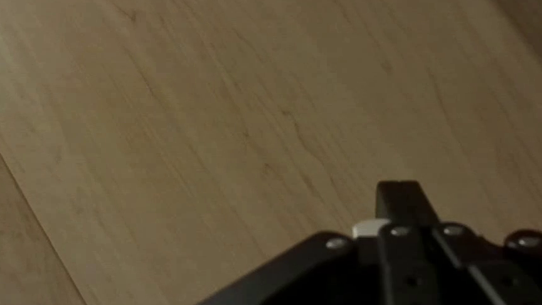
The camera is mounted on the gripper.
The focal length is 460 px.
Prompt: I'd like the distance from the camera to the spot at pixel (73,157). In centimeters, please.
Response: Depth: 44.6 cm.

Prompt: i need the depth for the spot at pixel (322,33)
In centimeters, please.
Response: Roughly 39.6 cm.

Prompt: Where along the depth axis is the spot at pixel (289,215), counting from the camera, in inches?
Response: Maybe 15.6 in.

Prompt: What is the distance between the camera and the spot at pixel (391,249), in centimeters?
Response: Depth: 11.5 cm.

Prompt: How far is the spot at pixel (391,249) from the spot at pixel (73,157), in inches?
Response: Approximately 15.5 in.

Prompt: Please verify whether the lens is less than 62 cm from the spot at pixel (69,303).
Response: Yep.

